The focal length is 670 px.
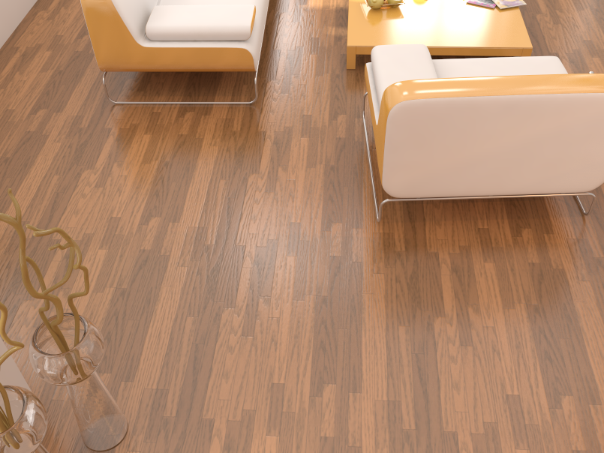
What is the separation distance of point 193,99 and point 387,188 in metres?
1.40

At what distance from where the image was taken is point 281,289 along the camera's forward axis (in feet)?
8.62

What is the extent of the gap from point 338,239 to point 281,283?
0.34 metres

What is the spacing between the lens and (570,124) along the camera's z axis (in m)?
2.47

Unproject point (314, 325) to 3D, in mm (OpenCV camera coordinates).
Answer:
(45, 369, 2499)

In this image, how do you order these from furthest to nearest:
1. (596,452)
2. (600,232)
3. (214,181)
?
1. (214,181)
2. (600,232)
3. (596,452)

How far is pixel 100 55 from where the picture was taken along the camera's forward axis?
3.35m

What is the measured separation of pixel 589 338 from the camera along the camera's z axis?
2427 millimetres

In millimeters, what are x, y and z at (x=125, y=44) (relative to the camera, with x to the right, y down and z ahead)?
(-879, -907, 3299)

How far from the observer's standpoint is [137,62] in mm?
3373

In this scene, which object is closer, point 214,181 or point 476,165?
point 476,165

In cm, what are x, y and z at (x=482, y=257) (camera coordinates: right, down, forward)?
(74, 13, 272)

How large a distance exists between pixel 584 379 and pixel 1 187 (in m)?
2.62

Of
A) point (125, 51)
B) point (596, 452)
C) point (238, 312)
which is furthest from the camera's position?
point (125, 51)

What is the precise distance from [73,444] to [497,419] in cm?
139

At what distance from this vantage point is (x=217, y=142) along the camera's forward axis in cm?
331

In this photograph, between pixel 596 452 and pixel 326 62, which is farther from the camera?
pixel 326 62

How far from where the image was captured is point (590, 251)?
2726 mm

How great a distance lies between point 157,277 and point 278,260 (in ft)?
1.63

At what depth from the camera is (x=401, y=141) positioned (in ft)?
8.26

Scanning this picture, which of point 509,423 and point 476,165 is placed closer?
point 509,423

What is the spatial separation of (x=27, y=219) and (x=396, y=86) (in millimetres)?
1714

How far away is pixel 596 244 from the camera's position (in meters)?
2.75
